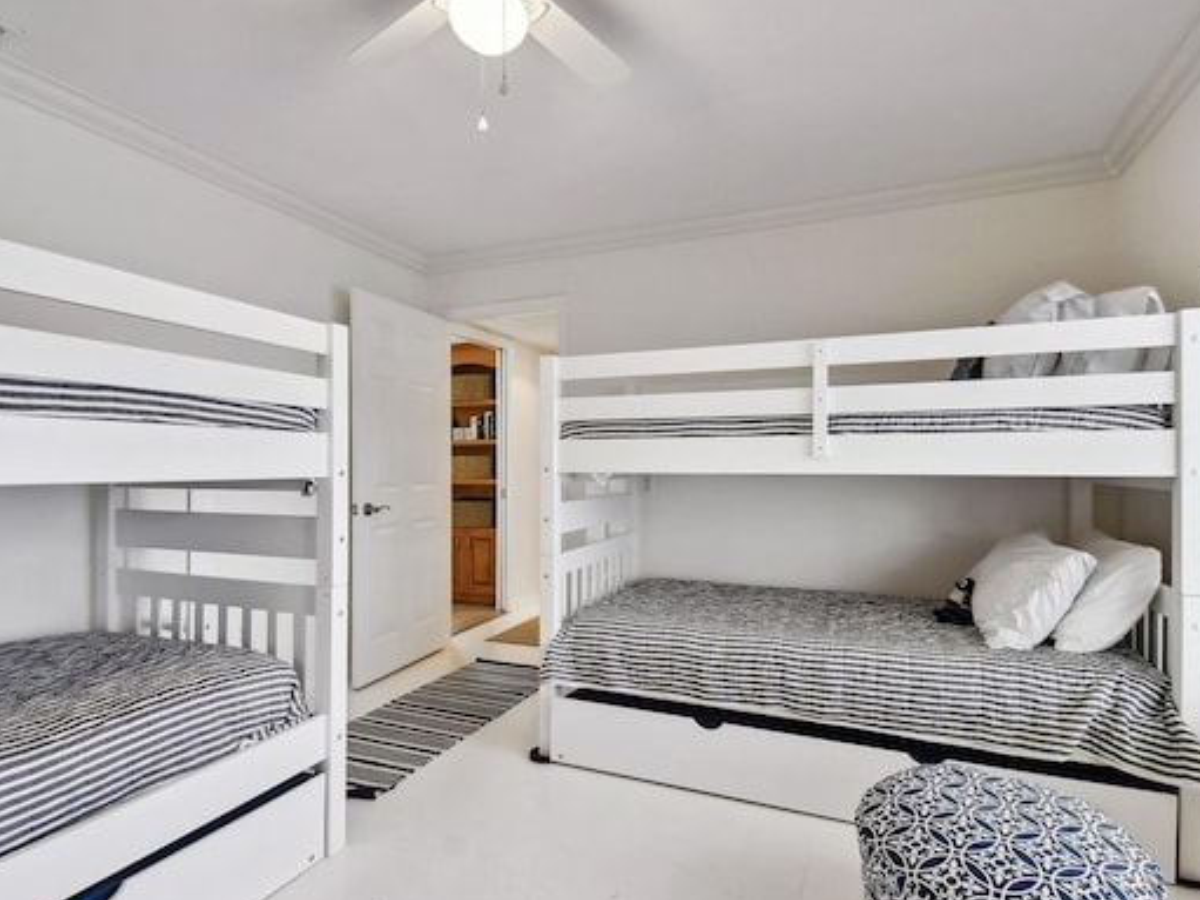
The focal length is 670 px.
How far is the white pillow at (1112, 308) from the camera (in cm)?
207.2
